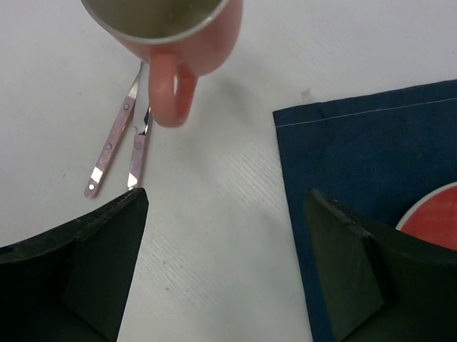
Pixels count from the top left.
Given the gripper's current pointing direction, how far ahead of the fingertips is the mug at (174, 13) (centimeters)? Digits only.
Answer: 11.9
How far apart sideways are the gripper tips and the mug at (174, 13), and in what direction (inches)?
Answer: left by 1.3
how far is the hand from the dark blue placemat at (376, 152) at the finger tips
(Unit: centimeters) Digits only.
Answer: 22.9
